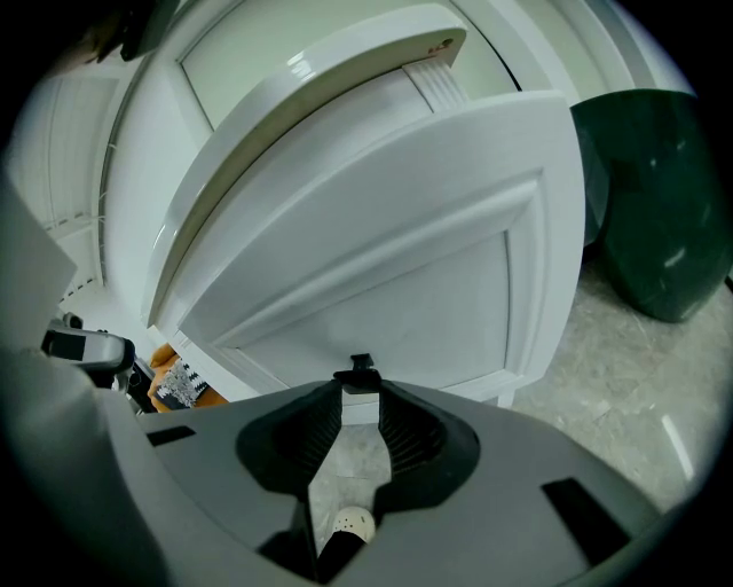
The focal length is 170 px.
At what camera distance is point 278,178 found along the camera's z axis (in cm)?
16.6

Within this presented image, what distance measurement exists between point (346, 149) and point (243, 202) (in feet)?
0.476

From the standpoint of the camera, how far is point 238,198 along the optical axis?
0.179 metres

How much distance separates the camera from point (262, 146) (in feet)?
0.469

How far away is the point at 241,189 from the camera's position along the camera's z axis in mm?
173

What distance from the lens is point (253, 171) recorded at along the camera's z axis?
0.531ft

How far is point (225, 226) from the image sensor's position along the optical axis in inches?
7.79

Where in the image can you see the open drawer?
(401, 265)

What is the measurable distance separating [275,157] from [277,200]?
5.0 centimetres

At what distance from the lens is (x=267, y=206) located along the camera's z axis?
18.3 centimetres

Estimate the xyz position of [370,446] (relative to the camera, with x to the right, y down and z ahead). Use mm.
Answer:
(17, 551, 503)

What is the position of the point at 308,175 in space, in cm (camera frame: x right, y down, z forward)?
(-6.3, -12.9, 16.4)

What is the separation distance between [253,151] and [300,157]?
0.059 metres

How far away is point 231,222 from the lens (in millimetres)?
195
